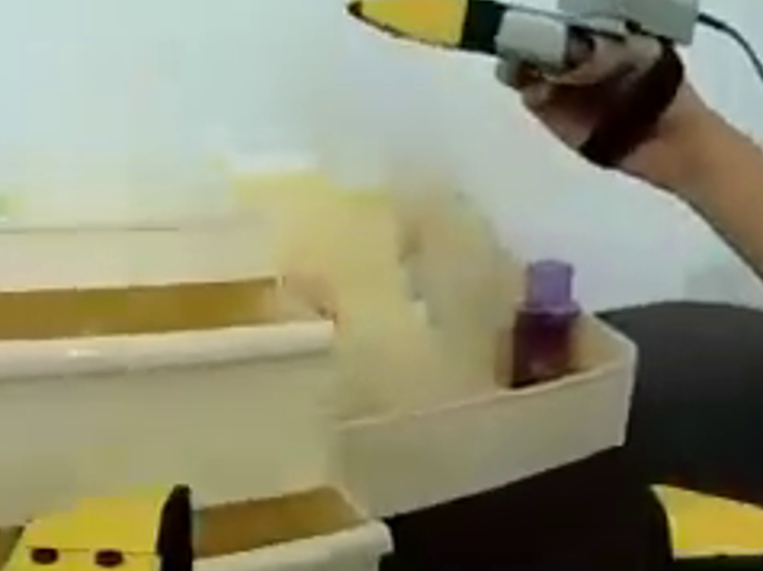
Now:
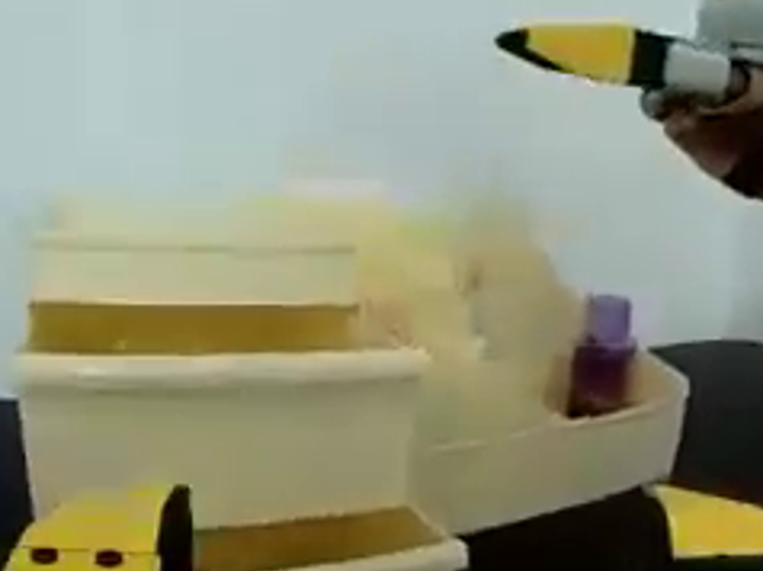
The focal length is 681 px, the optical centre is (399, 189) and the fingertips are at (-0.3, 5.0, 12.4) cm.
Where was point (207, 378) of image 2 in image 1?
[113, 361]
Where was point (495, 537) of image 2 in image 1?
[428, 517]
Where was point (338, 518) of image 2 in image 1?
[258, 501]
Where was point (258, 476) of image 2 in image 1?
[171, 460]
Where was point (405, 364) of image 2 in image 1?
[313, 337]
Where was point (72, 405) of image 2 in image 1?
out of view
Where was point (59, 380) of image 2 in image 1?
out of view
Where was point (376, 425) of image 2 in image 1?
[292, 402]
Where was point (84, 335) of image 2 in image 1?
out of view
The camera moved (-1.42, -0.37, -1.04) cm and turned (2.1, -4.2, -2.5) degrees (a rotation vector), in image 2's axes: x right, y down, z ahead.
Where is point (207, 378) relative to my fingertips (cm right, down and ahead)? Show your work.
Match in image 1: (113, 361)
Lens distortion: too large to triangulate
Estimated depth ≈ 18.2 cm
Right of the camera ≈ -5.4 cm
Down from the camera ≈ 5.3 cm
Offset = (right, down, depth) − fingertips = (-5.4, 5.3, 18.2) − (-0.3, 5.0, 12.4) = (-5.1, 0.3, 5.8) cm
Is that point where the fingertips would close? no
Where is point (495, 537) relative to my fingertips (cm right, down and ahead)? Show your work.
Match in image 1: (428, 517)
Lens distortion: too large to triangulate
Estimated depth ≈ 29.9 cm
Right of the camera ≈ 4.7 cm
Down from the camera ≈ 17.0 cm
Offset = (right, down, depth) − fingertips = (4.7, 17.0, 29.9) − (-0.3, 5.0, 12.4) = (5.0, 12.0, 17.5) cm
Is that point where the fingertips would close? no
